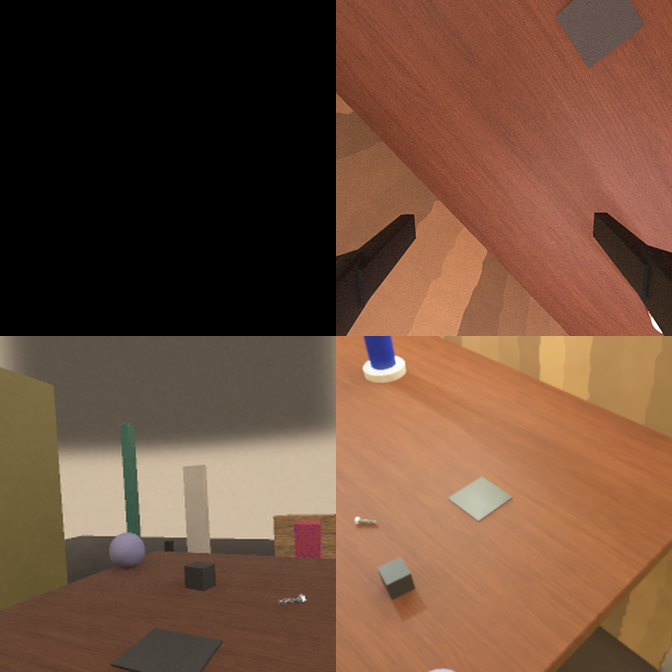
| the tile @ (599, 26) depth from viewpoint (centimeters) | 28.0 |
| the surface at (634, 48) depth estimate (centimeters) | 28.4 |
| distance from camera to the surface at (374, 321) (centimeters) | 24.9 |
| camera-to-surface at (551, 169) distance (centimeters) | 36.2 |
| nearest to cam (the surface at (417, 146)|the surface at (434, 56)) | surface at (434, 56) |
